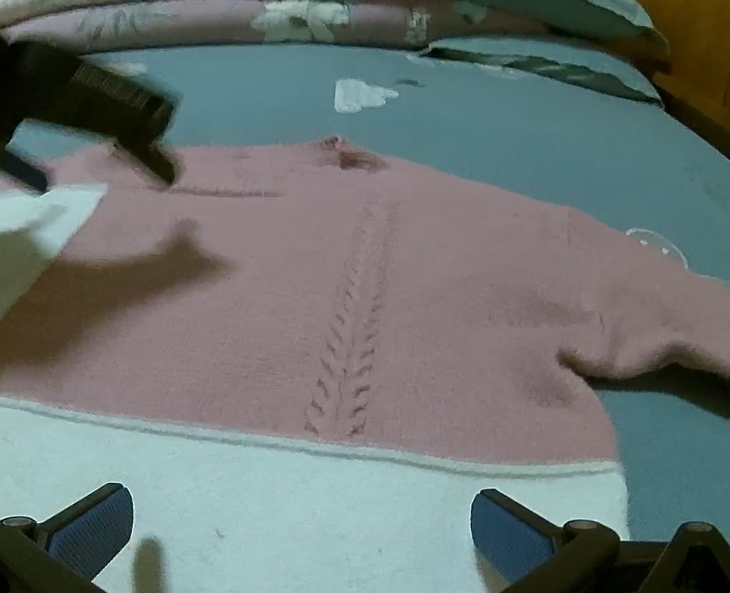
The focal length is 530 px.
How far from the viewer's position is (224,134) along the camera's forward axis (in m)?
0.418

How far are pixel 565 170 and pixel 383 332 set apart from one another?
0.959 ft

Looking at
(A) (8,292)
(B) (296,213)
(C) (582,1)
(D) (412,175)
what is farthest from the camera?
(C) (582,1)

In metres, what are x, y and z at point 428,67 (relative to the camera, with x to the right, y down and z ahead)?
(0.097, -0.332, 0.707)

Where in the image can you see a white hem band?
[250, 505]

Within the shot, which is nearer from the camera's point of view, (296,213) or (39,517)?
(39,517)

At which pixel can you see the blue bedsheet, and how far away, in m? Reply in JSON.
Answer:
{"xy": [532, 118], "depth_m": 0.544}

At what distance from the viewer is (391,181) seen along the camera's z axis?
1.136 ft

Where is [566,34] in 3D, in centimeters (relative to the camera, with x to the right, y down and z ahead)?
(36.5, -47.6, 80.9)

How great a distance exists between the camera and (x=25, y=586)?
0.056 metres

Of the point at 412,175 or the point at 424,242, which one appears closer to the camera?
the point at 424,242

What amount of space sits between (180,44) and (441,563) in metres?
0.927

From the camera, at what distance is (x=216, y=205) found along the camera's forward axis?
30.8 cm

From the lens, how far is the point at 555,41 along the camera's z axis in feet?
2.603

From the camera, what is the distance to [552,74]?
776 millimetres

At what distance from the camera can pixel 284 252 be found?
0.268 metres

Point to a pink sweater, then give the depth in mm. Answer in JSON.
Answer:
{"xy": [324, 292], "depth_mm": 242}

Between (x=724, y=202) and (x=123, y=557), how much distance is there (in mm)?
574

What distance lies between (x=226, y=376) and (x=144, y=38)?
856mm

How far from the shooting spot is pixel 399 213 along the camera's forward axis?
0.310 metres
